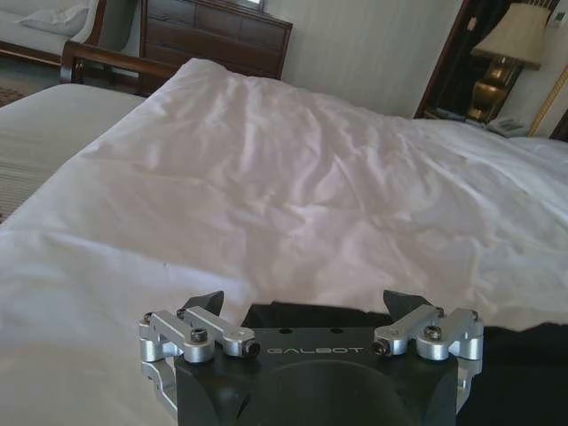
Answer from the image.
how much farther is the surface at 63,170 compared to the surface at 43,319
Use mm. approx. 176 mm
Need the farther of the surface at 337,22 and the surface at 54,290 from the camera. the surface at 337,22
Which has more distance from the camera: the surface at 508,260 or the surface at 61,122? the surface at 61,122
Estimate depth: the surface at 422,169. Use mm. approx. 942 mm
